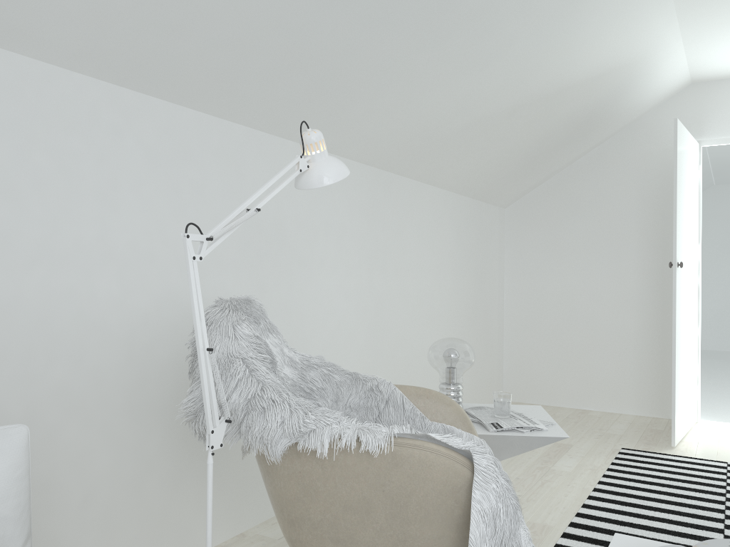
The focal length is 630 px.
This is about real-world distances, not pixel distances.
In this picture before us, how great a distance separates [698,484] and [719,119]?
273 centimetres

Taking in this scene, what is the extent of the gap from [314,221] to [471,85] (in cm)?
103

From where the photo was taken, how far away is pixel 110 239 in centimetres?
198

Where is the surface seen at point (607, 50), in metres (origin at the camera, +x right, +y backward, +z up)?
(1.33, -3.46, 1.22)

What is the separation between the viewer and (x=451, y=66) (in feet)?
9.35

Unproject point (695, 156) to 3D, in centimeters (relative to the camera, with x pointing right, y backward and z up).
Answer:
(233, -445, 83)

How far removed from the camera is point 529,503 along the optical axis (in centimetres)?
289

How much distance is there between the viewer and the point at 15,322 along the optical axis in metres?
1.72

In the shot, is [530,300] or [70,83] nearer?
[70,83]

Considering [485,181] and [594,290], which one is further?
[594,290]

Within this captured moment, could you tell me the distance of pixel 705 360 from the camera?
8214 millimetres

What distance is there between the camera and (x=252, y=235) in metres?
2.56

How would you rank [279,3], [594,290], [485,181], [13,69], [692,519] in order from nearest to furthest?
[13,69]
[279,3]
[692,519]
[485,181]
[594,290]

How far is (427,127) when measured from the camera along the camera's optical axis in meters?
3.29

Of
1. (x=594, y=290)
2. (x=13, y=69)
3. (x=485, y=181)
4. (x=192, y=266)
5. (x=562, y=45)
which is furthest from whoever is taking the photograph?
(x=594, y=290)

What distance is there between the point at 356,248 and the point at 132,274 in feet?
4.61

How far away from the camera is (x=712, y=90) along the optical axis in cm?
459

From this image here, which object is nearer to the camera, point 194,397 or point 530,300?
point 194,397

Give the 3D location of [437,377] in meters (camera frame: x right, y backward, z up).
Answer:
(0.48, -4.16, -0.68)

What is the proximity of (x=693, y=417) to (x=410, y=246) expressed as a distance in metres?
2.44

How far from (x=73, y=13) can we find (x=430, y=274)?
9.00 ft

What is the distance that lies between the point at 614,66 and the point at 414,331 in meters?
1.96

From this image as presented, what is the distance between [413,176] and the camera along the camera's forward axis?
149 inches
